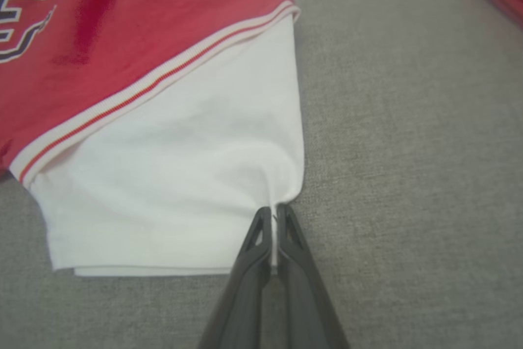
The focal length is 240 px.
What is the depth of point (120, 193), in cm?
10.2
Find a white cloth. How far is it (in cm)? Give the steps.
Location: (152, 193)
Endpoints: (56, 269), (300, 114)
Apparent span = √((300 - 56)² + (269 - 114)²) = 289 px
Real span ≈ 12.1 cm
Depth = focal length × real span / apparent span = 240 × 12.1 / 289 = 10.0 cm
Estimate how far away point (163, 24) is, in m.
0.13
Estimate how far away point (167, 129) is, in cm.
10.4
